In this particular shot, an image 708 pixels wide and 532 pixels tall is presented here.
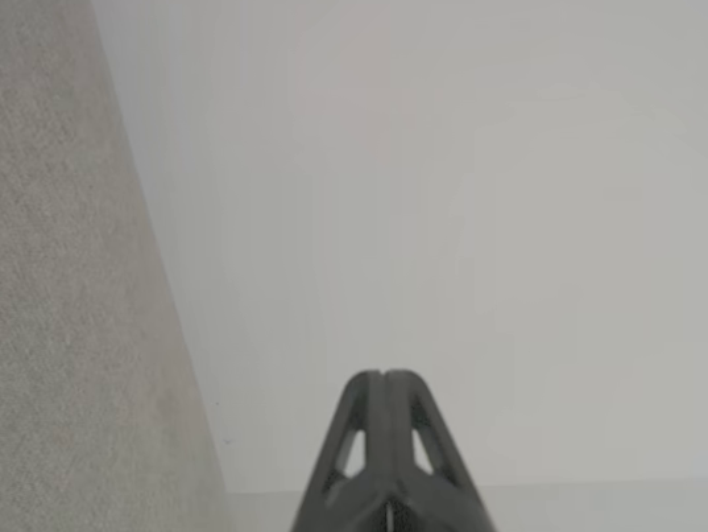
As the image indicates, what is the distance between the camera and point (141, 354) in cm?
37.5

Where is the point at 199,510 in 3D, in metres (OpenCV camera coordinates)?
(-0.113, 0.177, 0.463)

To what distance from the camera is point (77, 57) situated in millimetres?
327

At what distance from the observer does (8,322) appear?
0.804 ft

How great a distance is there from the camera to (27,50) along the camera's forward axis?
27.7cm

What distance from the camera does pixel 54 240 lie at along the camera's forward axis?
284 millimetres

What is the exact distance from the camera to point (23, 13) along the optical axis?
0.279 metres

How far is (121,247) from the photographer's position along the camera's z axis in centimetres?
36.1

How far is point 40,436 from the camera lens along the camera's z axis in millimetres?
260

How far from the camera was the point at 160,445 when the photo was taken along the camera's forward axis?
39.3 centimetres

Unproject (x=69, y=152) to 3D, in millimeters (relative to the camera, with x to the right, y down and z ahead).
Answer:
(-133, -53, 306)
